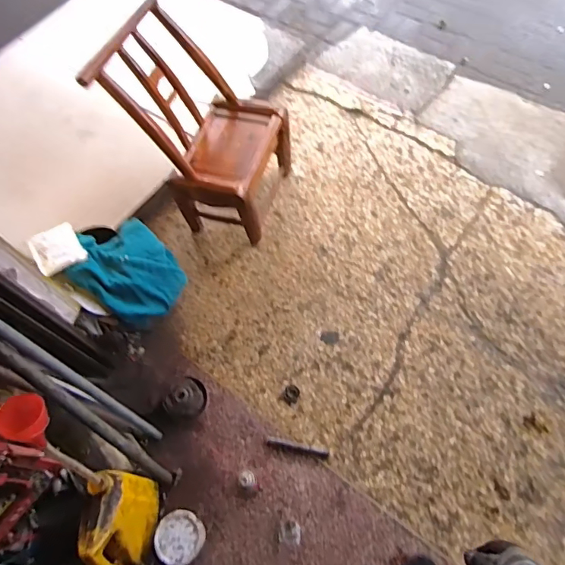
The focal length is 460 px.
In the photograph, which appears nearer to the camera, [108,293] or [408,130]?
[108,293]

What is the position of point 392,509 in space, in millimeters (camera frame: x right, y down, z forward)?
(319, 653, 1347)

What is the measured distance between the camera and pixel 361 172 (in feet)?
6.225

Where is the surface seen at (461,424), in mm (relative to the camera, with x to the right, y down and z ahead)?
(558, 440, 1451)

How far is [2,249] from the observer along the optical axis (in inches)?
41.43

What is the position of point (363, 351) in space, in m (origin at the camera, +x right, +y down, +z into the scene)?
(0.272, 0.232, 1.559)

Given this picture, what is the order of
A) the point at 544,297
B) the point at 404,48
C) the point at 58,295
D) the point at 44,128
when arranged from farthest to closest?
the point at 404,48
the point at 44,128
the point at 544,297
the point at 58,295

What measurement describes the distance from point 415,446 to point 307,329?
49.7 centimetres

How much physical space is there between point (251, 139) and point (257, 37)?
2.810ft

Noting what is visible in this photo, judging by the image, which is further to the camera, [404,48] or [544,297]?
[404,48]

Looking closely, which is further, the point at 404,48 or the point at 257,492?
the point at 404,48

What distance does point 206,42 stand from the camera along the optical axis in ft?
7.001

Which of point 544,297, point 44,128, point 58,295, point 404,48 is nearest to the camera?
point 58,295

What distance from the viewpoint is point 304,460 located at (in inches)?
55.47

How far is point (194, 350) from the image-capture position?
1568 millimetres

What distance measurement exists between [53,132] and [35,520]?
1.408m

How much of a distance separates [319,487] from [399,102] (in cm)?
167.6

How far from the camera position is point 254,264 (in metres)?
1.704

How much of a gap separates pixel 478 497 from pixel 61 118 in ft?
6.732

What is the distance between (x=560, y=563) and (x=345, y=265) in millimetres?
1071

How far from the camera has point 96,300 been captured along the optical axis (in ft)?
4.517

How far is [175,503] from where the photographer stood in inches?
53.40

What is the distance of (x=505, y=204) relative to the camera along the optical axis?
180.7 cm
